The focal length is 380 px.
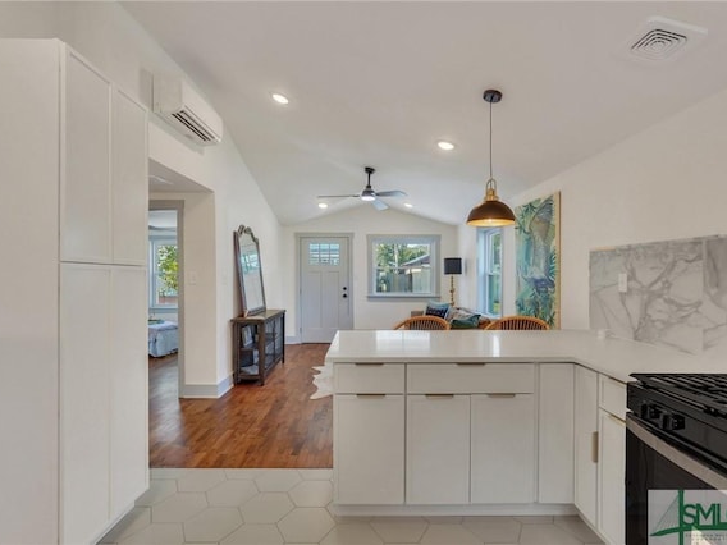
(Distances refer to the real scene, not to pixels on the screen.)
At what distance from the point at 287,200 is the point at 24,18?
417 centimetres

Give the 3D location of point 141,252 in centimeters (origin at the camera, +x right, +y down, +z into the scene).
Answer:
(-115, -10, 201)

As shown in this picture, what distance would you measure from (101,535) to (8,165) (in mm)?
1589

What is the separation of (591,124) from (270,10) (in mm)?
2015

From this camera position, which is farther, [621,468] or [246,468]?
[246,468]

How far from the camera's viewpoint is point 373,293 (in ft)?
23.7

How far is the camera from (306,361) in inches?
223

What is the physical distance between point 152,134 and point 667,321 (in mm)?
3423

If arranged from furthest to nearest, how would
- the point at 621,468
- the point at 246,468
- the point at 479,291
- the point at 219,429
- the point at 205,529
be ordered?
the point at 479,291
the point at 219,429
the point at 246,468
the point at 205,529
the point at 621,468

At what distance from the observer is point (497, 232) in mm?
5257

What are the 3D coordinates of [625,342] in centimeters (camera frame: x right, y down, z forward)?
(162, 43, 234)

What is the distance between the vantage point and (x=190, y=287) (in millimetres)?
3926

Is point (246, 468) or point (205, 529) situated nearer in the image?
point (205, 529)

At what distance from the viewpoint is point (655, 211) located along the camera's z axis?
7.02 feet

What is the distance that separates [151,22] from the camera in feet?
8.00

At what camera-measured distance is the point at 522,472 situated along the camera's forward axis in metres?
1.93

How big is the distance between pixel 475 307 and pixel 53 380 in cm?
537

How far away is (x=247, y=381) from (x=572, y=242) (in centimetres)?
368

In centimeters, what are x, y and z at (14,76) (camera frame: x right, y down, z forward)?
(-128, -72, 143)

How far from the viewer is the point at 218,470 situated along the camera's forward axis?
250 cm

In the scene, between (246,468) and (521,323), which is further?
(521,323)

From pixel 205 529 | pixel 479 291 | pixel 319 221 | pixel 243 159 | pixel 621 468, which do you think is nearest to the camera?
pixel 621 468

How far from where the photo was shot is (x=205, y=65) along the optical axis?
2.88 metres
